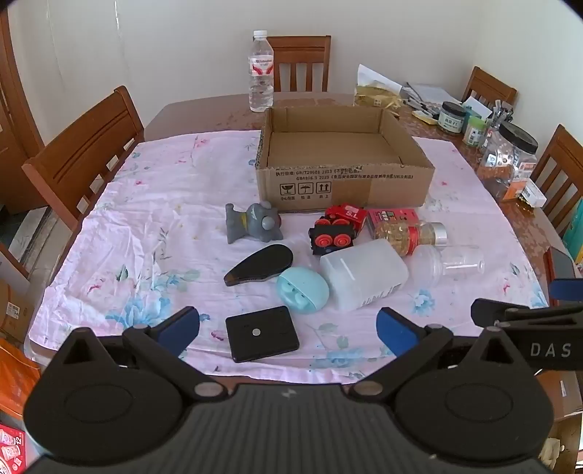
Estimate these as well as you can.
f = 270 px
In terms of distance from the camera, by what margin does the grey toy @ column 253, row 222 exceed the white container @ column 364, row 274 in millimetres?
Depth-wise, the grey toy @ column 253, row 222 exceeds the white container @ column 364, row 274 by 60 mm.
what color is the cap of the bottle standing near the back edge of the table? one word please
white
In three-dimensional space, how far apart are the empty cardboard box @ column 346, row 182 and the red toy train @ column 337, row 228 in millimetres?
The distance separating the empty cardboard box @ column 346, row 182 and the red toy train @ column 337, row 228 is roughly 79 mm.
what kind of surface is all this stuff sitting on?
it's a wooden table partly covered by a white sheet with faint colored patterns.
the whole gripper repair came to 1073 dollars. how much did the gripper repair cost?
the gripper repair cost 1073 dollars.
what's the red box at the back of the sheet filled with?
the box at the back of the sheet is brown, not red, and it looks empty.
